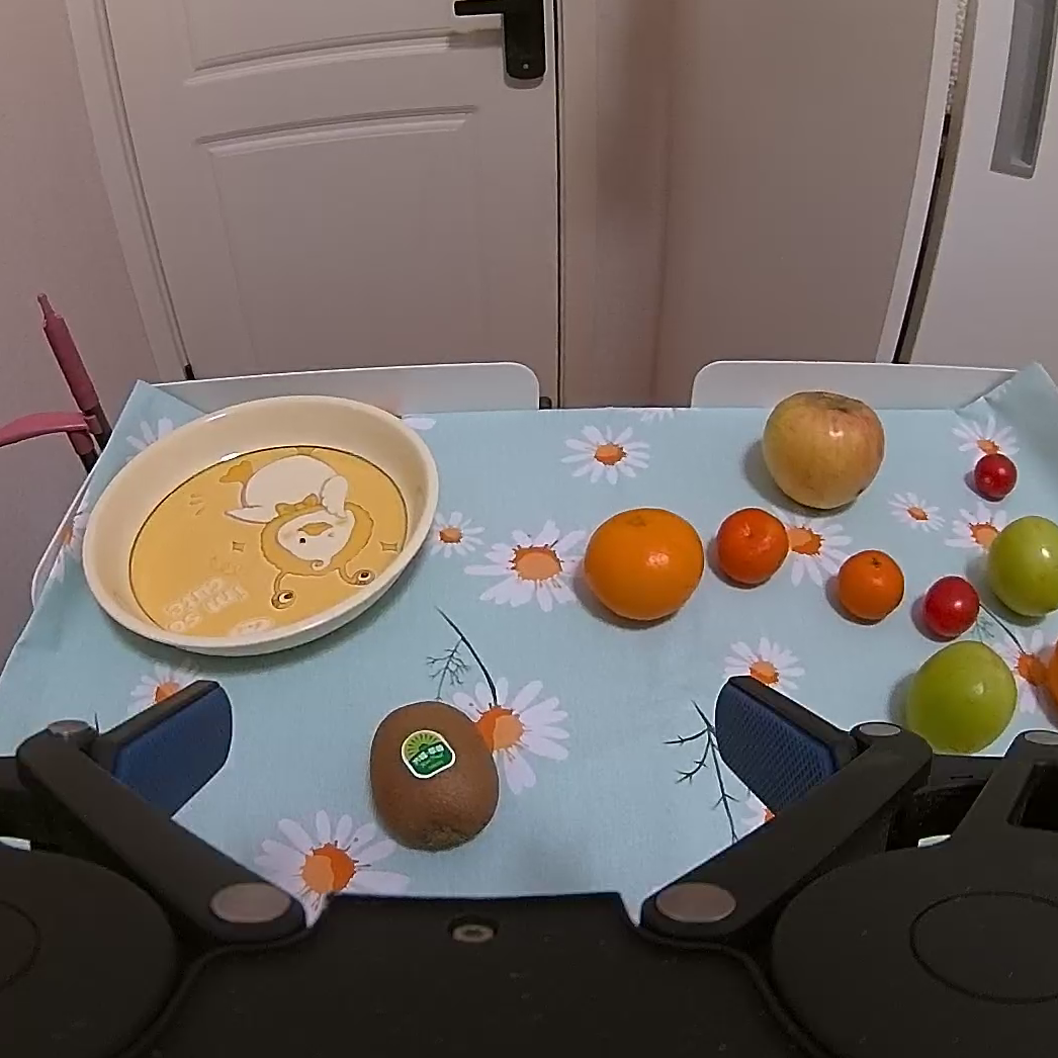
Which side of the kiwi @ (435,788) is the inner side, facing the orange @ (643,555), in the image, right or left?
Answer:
Right
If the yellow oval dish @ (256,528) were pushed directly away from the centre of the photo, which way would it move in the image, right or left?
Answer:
Left
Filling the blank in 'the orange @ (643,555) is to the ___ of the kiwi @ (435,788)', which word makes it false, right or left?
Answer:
Left
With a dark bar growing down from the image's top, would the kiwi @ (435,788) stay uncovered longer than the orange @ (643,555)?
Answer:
Yes
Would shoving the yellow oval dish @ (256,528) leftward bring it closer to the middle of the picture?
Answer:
No
